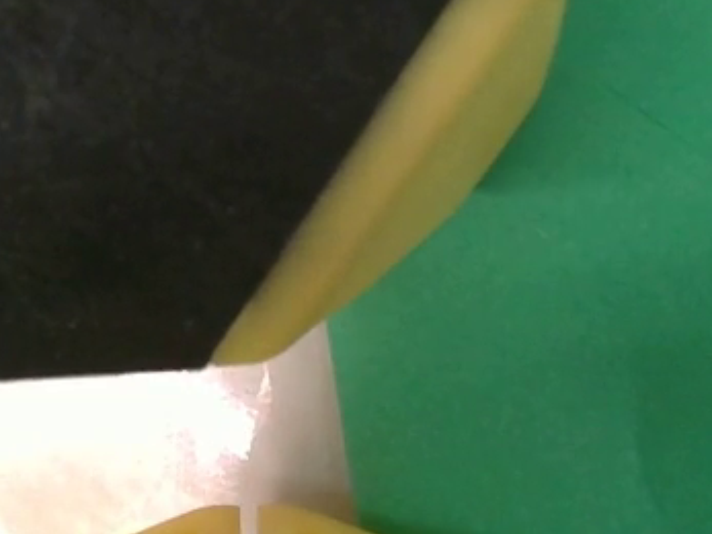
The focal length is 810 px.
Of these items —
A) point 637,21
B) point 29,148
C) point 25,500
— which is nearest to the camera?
point 29,148

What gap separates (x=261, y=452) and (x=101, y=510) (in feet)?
0.08

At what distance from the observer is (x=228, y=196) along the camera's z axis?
0.05 metres

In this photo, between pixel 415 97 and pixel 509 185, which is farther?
pixel 509 185

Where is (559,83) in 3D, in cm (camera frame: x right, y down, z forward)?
(2.0, -1.8, 8.2)

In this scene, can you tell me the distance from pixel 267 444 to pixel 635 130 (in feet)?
0.17

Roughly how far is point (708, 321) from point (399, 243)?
1.44 inches

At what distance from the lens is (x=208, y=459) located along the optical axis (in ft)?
0.33

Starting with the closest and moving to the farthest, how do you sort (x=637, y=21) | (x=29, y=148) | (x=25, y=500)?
1. (x=29, y=148)
2. (x=637, y=21)
3. (x=25, y=500)

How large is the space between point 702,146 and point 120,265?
5.9 cm

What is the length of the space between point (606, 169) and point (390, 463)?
3.9 centimetres

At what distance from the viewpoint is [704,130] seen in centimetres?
8.0

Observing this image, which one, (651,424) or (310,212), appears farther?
(651,424)

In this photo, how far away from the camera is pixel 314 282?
0.05 metres

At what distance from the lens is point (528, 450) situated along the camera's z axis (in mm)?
89

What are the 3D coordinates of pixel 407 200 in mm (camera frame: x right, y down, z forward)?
(3, -5, 56)

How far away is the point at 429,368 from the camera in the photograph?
90mm

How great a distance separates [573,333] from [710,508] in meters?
0.02

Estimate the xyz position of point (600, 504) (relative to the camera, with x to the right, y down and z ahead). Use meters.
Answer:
(0.025, 0.025, 0.089)

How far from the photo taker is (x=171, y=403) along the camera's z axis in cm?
10.0

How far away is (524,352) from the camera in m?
0.09

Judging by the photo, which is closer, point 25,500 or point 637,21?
point 637,21

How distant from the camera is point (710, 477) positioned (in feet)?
0.28
